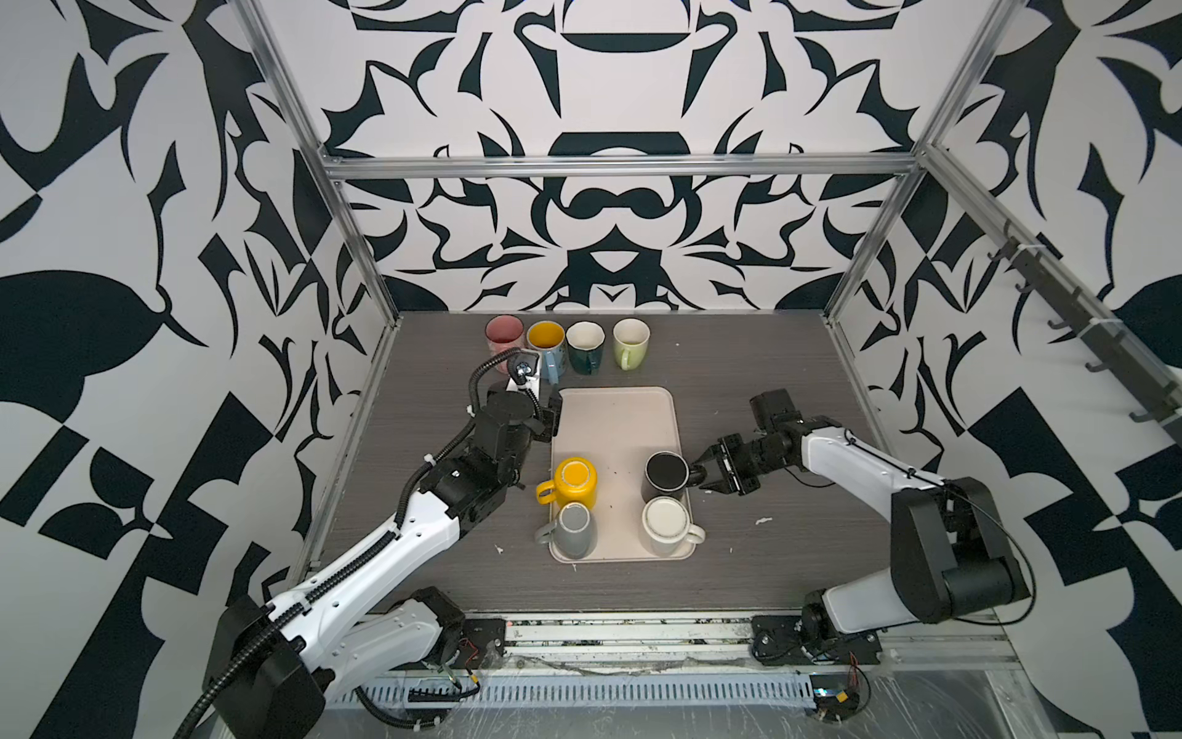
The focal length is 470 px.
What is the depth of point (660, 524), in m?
0.80
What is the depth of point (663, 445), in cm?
98.7
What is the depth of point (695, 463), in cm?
85.9
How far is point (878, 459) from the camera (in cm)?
55.3
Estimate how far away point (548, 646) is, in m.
0.77
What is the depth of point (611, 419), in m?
1.02
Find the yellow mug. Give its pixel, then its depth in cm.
(575, 480), 83.7 cm
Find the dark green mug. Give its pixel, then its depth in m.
(585, 355), 1.028 m
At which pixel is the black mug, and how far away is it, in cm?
(668, 472), 84.8 cm
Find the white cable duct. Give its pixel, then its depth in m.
(728, 688), 0.718 m
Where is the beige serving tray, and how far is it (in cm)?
(615, 430), 101.3 cm
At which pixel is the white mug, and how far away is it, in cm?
(668, 524), 80.1 cm
